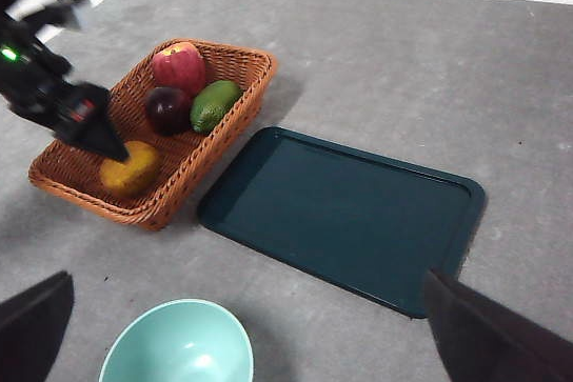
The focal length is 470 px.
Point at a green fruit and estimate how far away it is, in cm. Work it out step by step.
Location: (214, 101)
Edges: (192, 127), (230, 81)
Span in pixels = √((230 - 192)² + (127 - 81)²) = 60 px
Physical span ≈ 7.4 cm
Depth = focal length × physical span / span in pixels = 470 × 7.4 / 60 = 58.0 cm
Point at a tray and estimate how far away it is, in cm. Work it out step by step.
Location: (361, 220)
Edges: (235, 160), (462, 257)
Span in pixels = √((462 - 235)² + (257 - 160)²) = 247 px
Physical span ≈ 26.6 cm
Depth = focal length × physical span / span in pixels = 470 × 26.6 / 247 = 50.6 cm
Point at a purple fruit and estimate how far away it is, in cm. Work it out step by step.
Location: (168, 104)
Edges: (168, 87), (168, 135)
Span in pixels = 135 - 87 = 48 px
Physical span ≈ 5.9 cm
Depth = focal length × physical span / span in pixels = 470 × 5.9 / 48 = 57.8 cm
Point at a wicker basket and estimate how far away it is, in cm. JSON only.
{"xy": [64, 172], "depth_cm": 57.5}
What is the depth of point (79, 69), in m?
0.795
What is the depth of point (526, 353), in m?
0.082
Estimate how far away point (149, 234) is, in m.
0.524
